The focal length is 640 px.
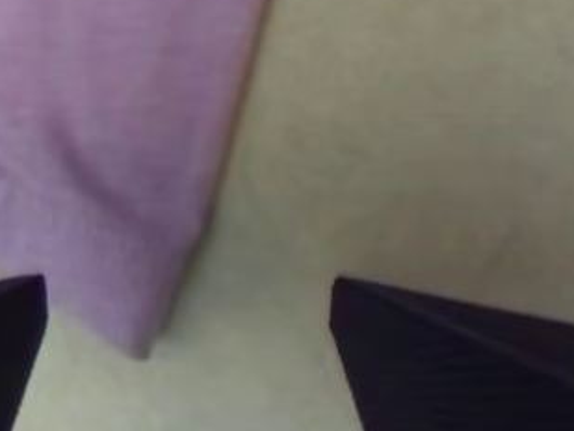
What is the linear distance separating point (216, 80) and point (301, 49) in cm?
2.0

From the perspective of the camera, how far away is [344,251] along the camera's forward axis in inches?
5.33

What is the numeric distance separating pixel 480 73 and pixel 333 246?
0.05m

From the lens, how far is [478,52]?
0.412ft

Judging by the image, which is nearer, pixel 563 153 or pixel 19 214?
pixel 563 153

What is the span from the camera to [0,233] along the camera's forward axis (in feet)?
0.49

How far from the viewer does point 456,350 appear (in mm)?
73

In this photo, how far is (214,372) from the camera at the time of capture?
144mm

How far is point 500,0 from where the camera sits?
0.405 ft

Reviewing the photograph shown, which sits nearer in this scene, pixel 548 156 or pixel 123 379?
pixel 548 156

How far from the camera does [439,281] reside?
0.434 feet

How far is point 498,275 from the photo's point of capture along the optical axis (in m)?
0.13

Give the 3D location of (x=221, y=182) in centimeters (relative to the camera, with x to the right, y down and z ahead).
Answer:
(-1.4, -0.7, 13.9)

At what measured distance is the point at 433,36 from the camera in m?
0.13

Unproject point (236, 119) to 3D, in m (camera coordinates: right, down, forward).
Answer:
(-0.011, -0.021, 0.137)

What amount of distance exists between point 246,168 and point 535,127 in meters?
0.06

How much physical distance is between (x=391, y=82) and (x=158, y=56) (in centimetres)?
5.2

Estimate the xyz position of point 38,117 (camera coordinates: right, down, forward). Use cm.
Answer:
(-6.0, -2.3, 14.5)

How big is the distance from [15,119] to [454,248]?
0.351 feet
